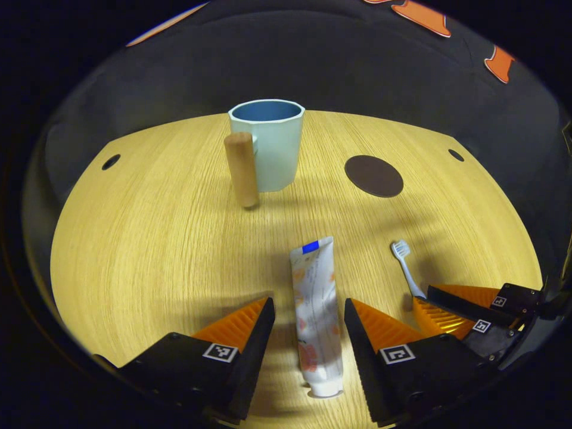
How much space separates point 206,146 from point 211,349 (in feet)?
1.155

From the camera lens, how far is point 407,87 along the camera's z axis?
287mm

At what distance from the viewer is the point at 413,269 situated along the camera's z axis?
0.180 m

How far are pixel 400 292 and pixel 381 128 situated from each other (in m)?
0.418

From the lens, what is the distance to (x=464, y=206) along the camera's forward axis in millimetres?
244

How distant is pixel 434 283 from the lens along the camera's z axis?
0.539ft

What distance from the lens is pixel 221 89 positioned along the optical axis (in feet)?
1.057

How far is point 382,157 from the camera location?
306mm

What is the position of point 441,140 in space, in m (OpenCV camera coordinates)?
(0.469, -0.269, 0.400)

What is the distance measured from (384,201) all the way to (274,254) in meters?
0.170

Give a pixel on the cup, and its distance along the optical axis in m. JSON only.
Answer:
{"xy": [270, 145], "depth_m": 0.180}

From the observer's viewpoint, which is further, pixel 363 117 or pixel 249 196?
pixel 363 117

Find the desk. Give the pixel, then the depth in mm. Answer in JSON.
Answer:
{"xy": [152, 250], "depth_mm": 192}

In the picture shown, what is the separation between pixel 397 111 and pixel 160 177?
1.863ft

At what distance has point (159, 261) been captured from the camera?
184 mm

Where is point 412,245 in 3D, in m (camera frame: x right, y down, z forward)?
(0.158, 0.045, 0.199)

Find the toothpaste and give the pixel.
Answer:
[315, 310]

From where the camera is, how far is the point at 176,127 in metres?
0.372

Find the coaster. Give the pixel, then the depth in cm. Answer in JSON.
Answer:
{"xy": [373, 176], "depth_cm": 26.8}

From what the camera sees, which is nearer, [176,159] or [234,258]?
[234,258]
